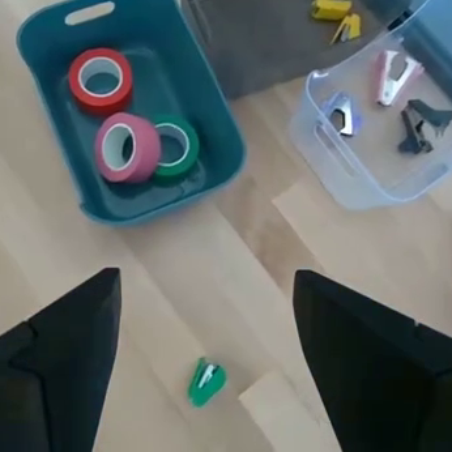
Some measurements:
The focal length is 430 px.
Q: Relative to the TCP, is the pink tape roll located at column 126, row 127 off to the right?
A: no
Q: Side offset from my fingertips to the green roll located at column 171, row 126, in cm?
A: 1.1 left
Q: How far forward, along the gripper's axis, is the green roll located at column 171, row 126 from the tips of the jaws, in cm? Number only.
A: 31.4
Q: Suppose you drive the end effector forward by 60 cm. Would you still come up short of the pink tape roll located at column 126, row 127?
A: no
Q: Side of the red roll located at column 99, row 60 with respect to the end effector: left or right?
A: left
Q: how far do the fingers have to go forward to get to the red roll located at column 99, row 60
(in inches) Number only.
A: 13.6
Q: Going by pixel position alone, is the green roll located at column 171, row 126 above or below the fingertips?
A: above
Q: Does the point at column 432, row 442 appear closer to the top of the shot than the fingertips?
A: no
